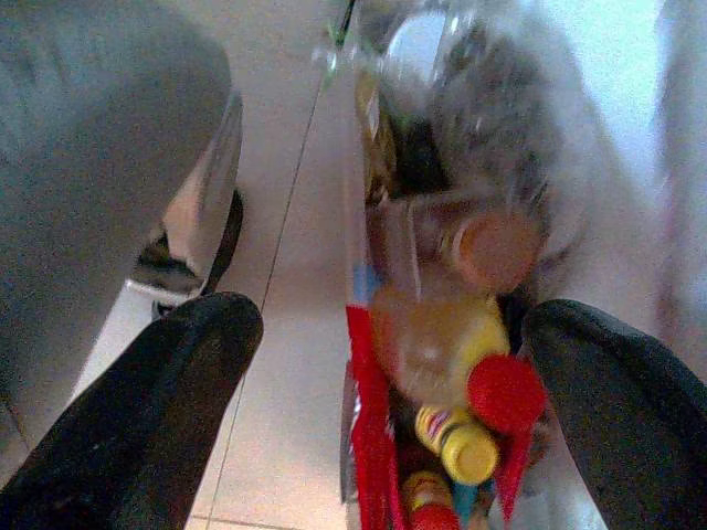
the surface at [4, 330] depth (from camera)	9.4 cm
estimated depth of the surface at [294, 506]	58.9 cm
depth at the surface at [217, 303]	8.5 cm
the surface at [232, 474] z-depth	57.3 cm
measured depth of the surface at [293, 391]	57.6 cm
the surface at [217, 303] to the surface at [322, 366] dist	51.4 cm
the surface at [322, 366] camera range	58.1 cm
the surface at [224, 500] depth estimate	57.6 cm
